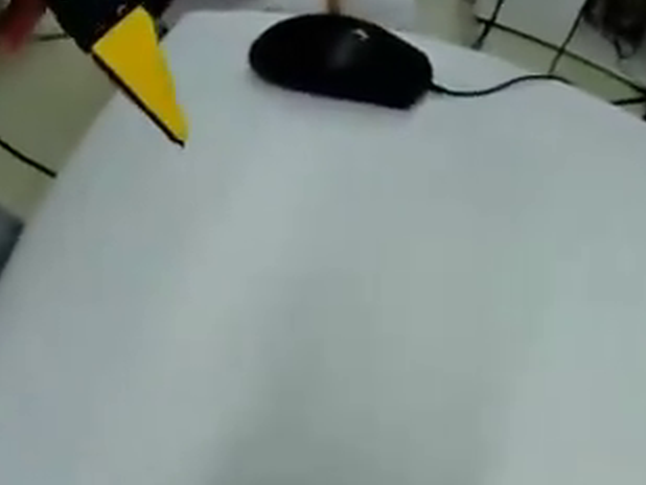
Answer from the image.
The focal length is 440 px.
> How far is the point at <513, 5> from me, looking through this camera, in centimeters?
Roughly 142.0 centimeters
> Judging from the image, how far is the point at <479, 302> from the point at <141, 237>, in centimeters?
Roughly 16.8 centimeters
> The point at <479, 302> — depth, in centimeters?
Roughly 19.3 centimeters
